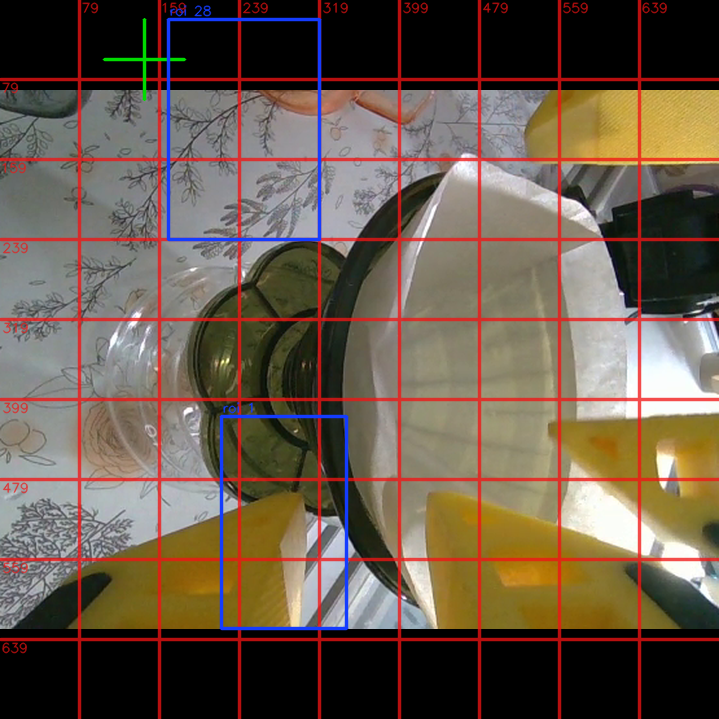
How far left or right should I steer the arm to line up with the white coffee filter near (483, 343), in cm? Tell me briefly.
Just about 3.7 centimeters right.
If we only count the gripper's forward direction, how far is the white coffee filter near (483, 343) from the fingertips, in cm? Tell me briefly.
7.2 centimeters.
